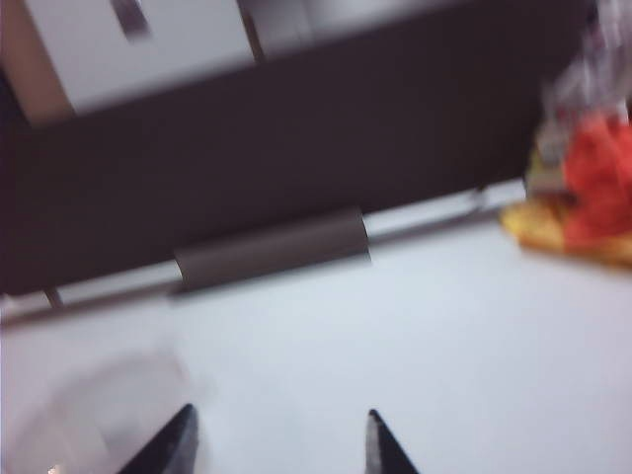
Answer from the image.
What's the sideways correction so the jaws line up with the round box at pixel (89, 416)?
22.5 cm to the left
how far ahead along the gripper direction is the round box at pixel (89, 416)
~21.9 cm
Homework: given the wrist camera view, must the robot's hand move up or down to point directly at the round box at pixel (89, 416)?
down
